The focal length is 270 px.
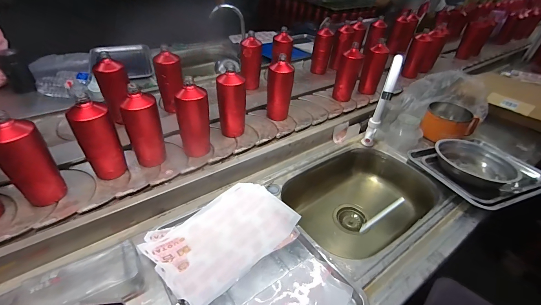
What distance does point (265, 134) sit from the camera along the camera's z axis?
86.1cm

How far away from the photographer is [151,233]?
0.573 metres

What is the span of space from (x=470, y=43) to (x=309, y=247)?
1662 mm

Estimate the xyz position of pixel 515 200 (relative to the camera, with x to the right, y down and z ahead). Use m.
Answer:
(0.600, 0.117, 0.664)

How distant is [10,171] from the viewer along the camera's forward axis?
21.75 inches

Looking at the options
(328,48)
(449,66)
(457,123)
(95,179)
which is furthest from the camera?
(449,66)

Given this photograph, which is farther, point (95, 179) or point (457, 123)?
point (457, 123)

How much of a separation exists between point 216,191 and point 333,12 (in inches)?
77.32

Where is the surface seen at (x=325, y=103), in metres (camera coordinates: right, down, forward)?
(0.215, -0.194, 1.067)

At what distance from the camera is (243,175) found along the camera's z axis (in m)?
0.784

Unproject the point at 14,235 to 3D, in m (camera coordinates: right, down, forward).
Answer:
(-0.512, 0.165, 0.543)

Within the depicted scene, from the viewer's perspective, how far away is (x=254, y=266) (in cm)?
54.5

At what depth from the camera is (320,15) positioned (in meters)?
2.198

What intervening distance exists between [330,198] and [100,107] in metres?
0.675

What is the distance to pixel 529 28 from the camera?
195.2 centimetres

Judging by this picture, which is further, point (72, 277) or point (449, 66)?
point (449, 66)

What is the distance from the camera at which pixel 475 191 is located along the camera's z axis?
749 millimetres

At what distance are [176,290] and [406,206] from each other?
0.661 m

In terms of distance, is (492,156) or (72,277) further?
(492,156)

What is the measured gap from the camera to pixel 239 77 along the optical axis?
750 millimetres

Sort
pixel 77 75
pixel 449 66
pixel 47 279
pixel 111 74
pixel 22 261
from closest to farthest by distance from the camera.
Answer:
pixel 47 279 < pixel 22 261 < pixel 111 74 < pixel 77 75 < pixel 449 66

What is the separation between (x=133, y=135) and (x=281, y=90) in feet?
1.513

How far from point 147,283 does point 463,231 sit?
692 millimetres
